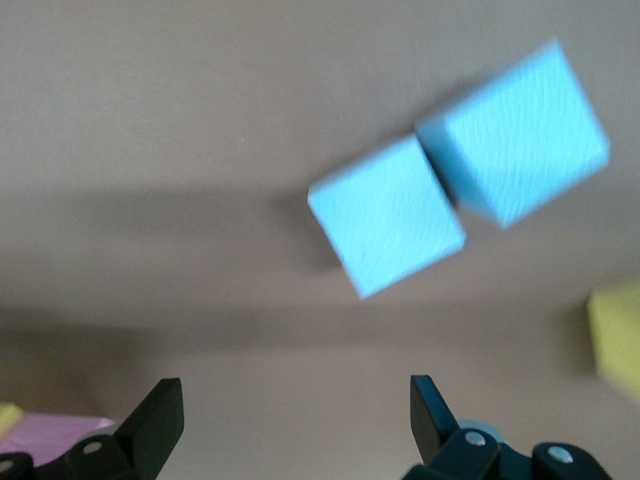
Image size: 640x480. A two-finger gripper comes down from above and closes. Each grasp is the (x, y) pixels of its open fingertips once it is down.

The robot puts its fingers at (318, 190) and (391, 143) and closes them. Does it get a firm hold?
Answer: No

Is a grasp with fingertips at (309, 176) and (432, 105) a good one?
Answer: No

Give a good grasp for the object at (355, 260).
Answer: [[322, 247], [442, 183]]

